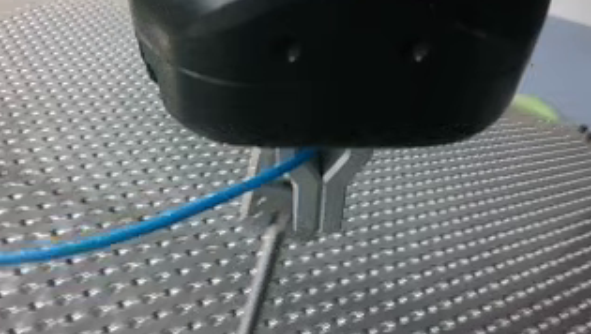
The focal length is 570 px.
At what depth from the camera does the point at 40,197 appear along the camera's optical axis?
1.235 feet

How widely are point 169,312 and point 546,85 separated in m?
0.854

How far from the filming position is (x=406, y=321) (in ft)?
1.202

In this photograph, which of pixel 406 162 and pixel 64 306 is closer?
pixel 64 306

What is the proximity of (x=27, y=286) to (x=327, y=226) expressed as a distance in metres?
0.215

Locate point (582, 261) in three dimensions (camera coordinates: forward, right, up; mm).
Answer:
(491, 242, -80)

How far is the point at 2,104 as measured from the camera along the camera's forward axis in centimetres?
46.6

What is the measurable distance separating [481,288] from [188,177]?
0.235m

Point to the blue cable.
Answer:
(106, 235)

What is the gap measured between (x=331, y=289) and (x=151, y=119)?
24.1 centimetres

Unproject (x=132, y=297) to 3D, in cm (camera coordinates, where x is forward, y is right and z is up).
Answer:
(31.9, -9.3, -7.4)

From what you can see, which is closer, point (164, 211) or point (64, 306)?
point (64, 306)

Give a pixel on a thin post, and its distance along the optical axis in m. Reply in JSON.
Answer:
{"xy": [250, 310], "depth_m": 0.254}

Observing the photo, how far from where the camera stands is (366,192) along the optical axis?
1.631ft

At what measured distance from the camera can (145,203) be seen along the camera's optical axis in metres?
0.399

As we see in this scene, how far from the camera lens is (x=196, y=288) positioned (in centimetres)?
34.2

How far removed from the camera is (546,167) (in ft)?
2.156

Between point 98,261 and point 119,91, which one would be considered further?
point 119,91

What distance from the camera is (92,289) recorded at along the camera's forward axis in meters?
0.316
